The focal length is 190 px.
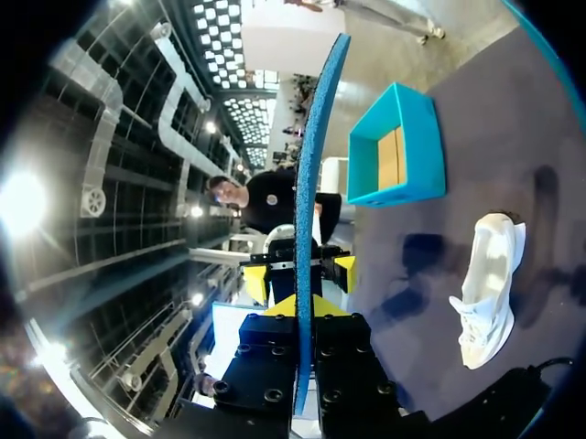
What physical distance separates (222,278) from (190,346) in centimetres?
307.8

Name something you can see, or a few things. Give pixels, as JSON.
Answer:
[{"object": "insole", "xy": [320, 138]}]

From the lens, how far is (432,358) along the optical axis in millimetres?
323

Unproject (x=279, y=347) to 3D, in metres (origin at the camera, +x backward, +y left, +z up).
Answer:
(-0.069, 0.011, -0.052)

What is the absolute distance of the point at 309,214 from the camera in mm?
75

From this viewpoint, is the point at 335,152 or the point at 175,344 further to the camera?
the point at 175,344

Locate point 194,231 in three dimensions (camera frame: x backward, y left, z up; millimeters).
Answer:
(-6281, 4113, -256)

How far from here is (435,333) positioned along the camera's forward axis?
348 millimetres

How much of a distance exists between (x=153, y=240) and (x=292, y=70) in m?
6.790

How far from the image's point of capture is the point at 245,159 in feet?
24.315

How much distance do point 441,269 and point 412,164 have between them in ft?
0.866

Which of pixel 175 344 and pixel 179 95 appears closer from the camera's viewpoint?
pixel 179 95

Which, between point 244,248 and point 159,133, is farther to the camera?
point 244,248

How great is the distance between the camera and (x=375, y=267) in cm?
72.2

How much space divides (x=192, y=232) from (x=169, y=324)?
11.197 ft

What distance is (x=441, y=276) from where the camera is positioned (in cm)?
37.6

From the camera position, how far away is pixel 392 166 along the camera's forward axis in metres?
0.631

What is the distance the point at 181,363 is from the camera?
4.296m
